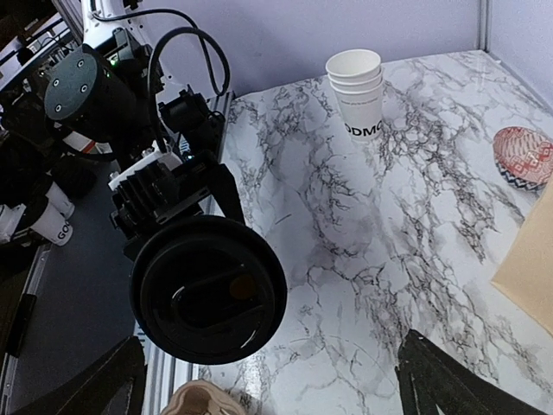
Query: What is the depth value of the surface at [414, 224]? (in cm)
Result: 37.6 centimeters
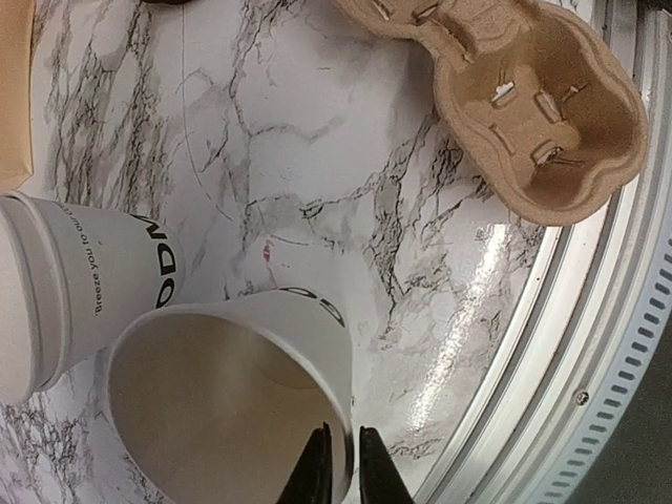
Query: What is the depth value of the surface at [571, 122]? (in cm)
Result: 16.5 centimeters
